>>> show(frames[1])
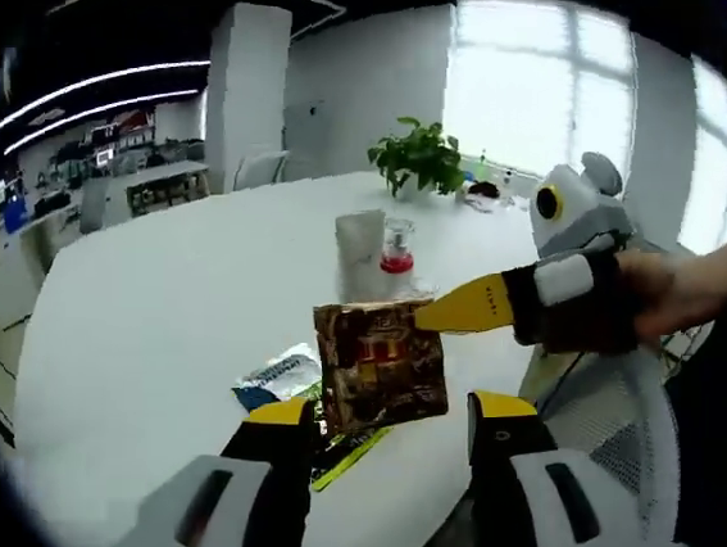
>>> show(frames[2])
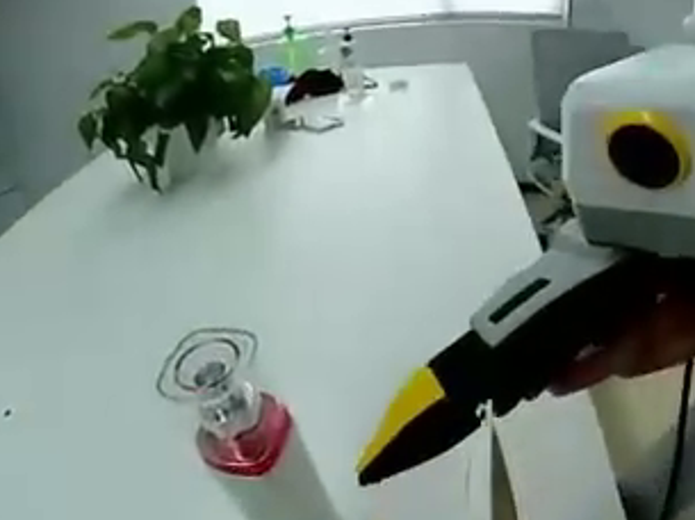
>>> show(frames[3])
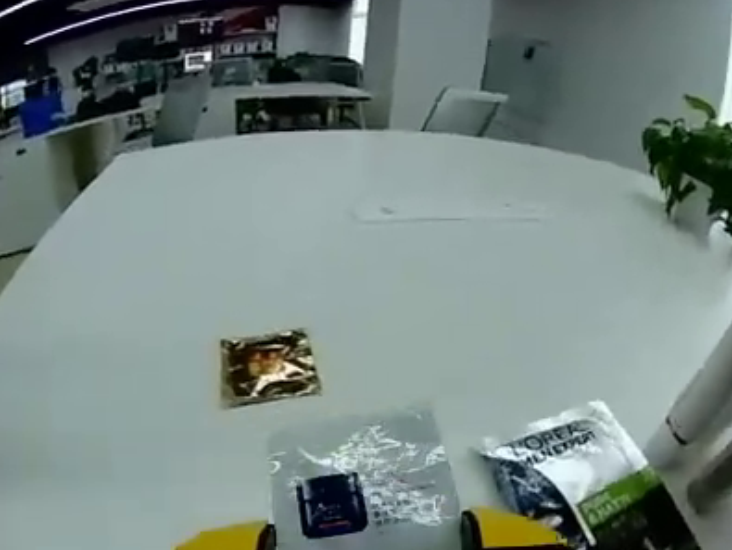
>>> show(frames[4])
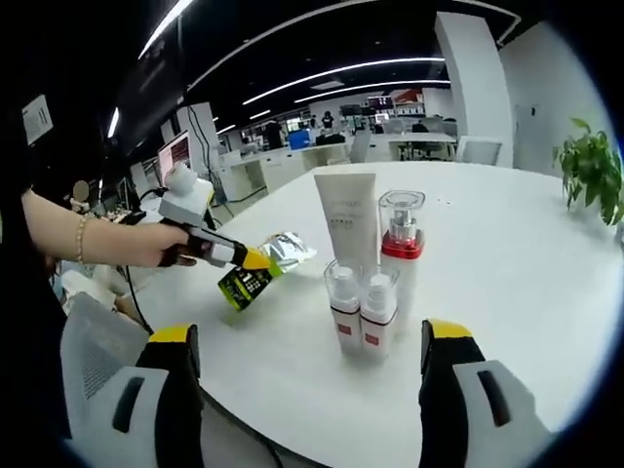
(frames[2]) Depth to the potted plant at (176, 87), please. Roughly 784 millimeters.
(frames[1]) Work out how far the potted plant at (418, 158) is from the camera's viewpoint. About 896 millimeters from the camera.
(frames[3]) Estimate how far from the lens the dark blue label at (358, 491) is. Estimated at 112 millimeters.
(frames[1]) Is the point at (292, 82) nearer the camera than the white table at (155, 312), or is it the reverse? the white table at (155, 312)
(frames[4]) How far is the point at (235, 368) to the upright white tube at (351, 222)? The distance is about 236 millimeters.
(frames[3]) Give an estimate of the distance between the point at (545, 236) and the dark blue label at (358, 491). Looks like 482 millimeters.
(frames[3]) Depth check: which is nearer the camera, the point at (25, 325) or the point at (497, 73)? The point at (25, 325) is nearer the lens.
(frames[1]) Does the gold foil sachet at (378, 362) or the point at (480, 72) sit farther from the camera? The point at (480, 72) is the more distant one.
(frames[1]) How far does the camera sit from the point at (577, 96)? I'd estimate 1342 millimeters.
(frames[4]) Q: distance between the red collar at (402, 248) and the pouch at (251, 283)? It comes to 223 millimeters.
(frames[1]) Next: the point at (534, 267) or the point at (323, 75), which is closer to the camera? The nearer one is the point at (534, 267).
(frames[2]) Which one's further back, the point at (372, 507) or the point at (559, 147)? The farther one is the point at (559, 147).
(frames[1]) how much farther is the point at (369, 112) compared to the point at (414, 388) by 2503 millimeters
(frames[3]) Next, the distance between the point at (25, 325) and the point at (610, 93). Somewhere around 3187 millimeters.
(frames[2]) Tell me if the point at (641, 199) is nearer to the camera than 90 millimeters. No
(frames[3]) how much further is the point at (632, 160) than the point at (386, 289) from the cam Approximately 1839 millimeters.
